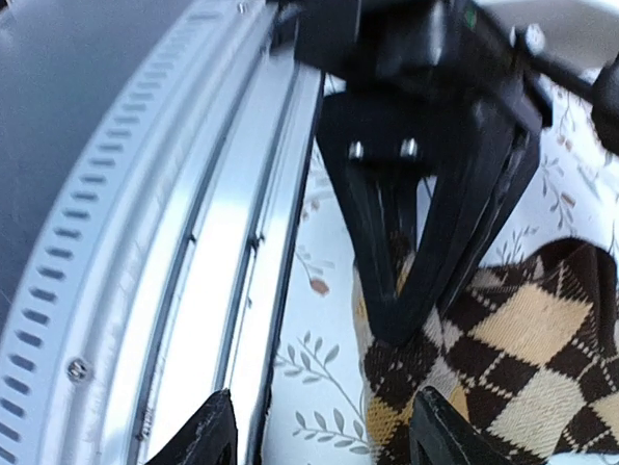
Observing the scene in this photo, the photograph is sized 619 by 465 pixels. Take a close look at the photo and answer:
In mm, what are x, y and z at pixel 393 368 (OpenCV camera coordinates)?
(26, 43, 104)

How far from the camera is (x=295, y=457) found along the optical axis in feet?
0.359

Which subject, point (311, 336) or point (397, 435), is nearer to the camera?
point (397, 435)

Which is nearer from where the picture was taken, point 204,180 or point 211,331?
point 211,331

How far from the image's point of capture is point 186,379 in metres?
0.121

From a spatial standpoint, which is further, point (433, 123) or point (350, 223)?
point (350, 223)

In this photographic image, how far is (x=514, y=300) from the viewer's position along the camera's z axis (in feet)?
0.412

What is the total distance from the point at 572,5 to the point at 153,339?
17.5 cm

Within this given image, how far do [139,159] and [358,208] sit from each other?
4.90 inches

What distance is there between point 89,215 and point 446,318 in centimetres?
17.0

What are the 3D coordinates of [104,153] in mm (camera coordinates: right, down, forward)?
(-115, -43, 173)

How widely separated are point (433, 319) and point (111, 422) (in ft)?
0.409

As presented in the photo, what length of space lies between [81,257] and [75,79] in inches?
6.24

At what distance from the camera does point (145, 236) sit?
0.490ft

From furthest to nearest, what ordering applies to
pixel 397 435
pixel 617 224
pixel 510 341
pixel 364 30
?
pixel 617 224 → pixel 510 341 → pixel 397 435 → pixel 364 30

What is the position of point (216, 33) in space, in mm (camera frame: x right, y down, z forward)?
(-71, -149, 233)

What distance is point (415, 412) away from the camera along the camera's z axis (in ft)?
0.301

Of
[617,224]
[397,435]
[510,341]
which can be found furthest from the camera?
[617,224]

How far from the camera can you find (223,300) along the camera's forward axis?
0.138 metres

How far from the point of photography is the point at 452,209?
86 millimetres

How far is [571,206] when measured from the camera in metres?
0.167

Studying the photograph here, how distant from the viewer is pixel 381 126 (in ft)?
0.324

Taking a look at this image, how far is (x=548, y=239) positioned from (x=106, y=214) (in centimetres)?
22.4
